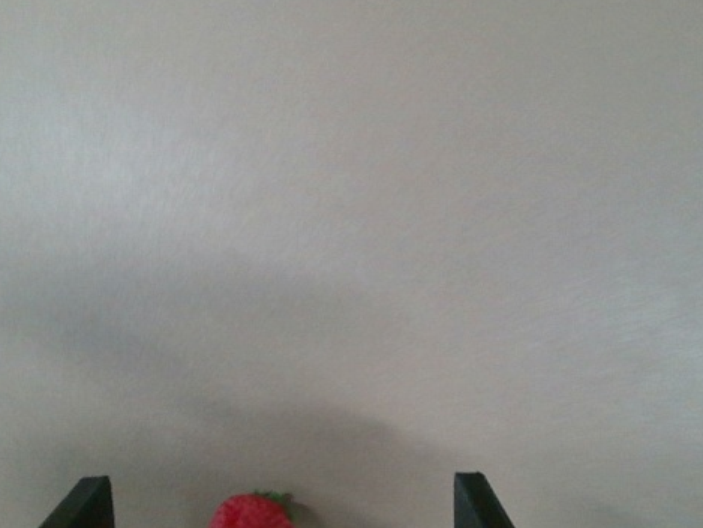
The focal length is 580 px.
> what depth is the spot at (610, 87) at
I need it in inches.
About 8.1 inches.
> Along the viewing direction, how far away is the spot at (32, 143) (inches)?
About 9.3 inches from the camera.
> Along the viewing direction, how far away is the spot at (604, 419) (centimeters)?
I'd estimate 19.4 centimeters.
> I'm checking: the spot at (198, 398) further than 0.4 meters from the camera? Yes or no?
No
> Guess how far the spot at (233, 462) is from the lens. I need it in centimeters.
It's roughly 21.0 centimeters from the lens.
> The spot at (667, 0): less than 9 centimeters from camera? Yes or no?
No
